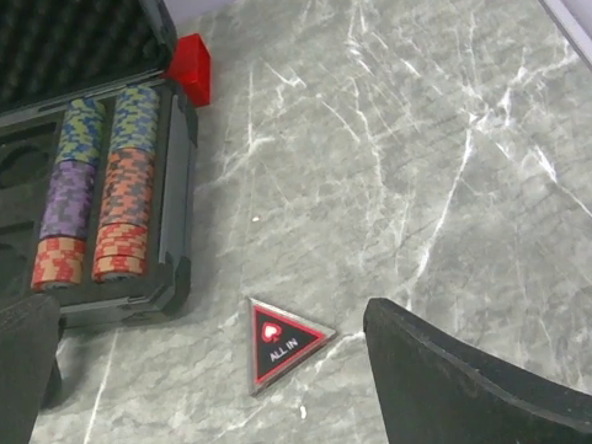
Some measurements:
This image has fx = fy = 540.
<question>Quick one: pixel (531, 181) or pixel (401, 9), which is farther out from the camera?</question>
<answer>pixel (401, 9)</answer>
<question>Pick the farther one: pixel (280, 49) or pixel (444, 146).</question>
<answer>pixel (280, 49)</answer>
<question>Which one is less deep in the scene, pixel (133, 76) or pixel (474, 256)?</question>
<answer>pixel (474, 256)</answer>
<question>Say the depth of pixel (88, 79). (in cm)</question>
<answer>46.9</answer>
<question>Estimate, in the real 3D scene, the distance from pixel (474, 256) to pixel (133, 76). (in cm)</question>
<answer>31.2</answer>
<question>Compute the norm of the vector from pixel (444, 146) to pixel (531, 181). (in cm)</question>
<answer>6.4</answer>
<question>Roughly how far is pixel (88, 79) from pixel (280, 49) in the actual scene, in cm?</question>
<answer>18.1</answer>
